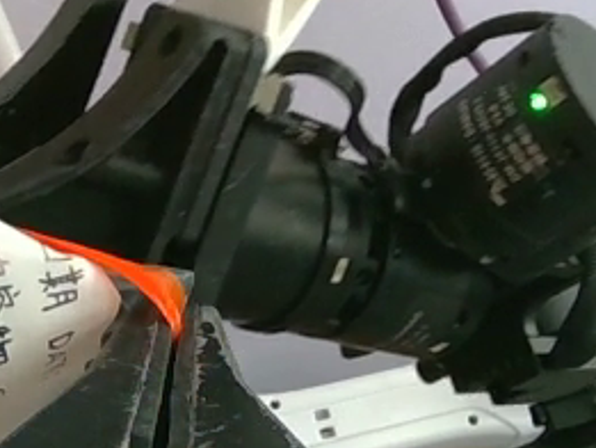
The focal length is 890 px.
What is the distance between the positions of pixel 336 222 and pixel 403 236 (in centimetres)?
2.7

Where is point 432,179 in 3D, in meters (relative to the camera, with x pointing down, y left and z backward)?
(-0.013, -0.037, -0.253)

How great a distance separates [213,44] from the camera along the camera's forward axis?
0.640ft

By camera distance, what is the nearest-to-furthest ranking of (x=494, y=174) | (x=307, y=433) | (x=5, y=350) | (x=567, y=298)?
(x=5, y=350) < (x=494, y=174) < (x=567, y=298) < (x=307, y=433)

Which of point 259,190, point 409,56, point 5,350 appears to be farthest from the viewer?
point 409,56

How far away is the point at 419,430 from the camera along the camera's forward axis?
51.6 cm

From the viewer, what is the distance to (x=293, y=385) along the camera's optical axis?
2.745 ft

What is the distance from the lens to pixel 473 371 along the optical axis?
312 mm

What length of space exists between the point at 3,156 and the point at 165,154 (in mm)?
66

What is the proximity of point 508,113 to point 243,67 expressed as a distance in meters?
0.077

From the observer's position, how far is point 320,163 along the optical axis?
25.4cm

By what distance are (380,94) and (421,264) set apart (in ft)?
1.464

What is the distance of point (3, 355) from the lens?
0.118 m

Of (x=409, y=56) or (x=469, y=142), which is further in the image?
(x=409, y=56)

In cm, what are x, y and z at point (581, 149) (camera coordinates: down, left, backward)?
(-1.9, -7.0, -22.7)

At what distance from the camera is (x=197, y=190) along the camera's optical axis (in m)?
0.203

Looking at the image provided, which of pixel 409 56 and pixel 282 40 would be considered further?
pixel 409 56

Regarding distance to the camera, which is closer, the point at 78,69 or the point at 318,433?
the point at 78,69

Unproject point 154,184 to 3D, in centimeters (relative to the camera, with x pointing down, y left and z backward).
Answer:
(-0.9, 3.3, -20.1)

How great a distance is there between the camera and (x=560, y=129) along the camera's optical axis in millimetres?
228

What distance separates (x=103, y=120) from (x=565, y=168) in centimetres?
11.7

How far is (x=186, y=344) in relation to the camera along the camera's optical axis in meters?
0.123
